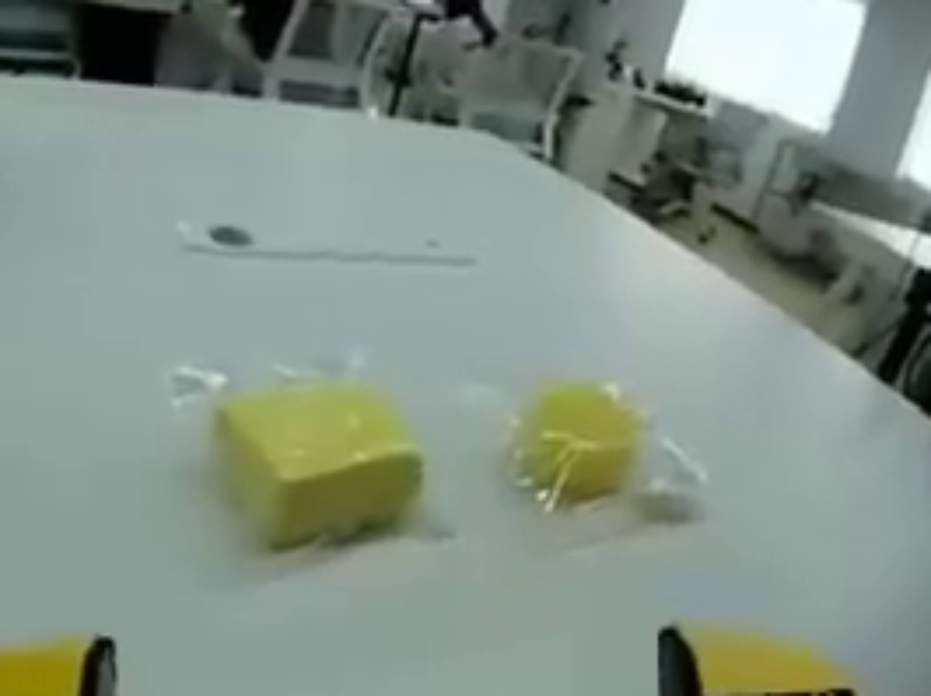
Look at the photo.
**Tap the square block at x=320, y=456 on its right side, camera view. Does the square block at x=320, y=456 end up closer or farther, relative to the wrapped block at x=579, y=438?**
farther

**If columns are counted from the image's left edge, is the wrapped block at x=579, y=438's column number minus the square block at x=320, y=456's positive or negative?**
positive

